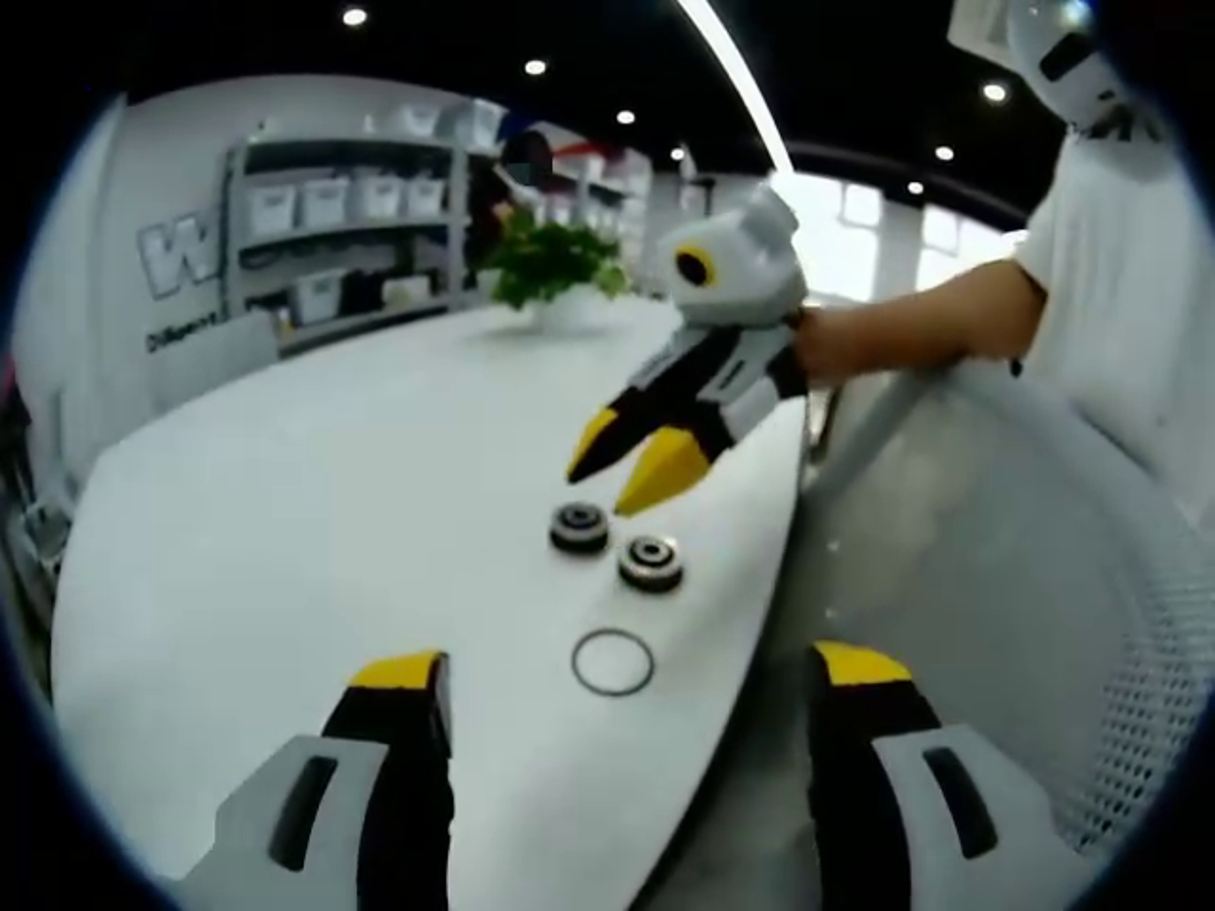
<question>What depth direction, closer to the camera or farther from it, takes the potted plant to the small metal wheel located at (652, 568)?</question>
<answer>closer</answer>
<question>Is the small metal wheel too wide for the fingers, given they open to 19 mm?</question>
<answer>yes</answer>
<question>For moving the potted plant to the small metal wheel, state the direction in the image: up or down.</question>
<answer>down</answer>
